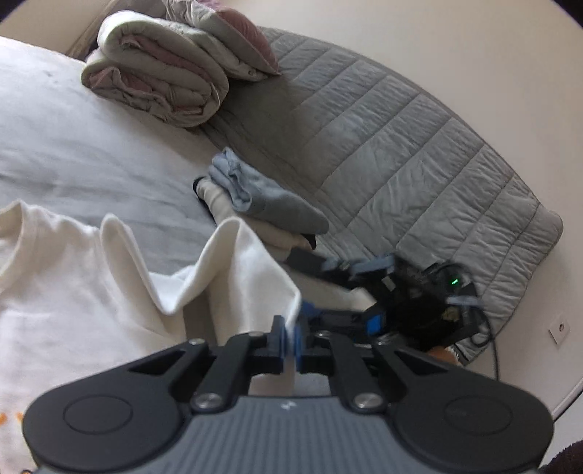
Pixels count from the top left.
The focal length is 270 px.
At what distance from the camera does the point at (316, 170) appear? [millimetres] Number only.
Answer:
779
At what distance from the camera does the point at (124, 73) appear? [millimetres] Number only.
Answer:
541
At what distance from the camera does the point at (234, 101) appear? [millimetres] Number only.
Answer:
911
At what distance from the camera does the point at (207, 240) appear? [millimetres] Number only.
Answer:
359
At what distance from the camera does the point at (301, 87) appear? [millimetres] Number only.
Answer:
856
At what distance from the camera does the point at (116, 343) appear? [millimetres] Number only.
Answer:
150
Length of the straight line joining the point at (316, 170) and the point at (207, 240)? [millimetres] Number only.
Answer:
519
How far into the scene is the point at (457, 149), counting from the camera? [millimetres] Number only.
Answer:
676
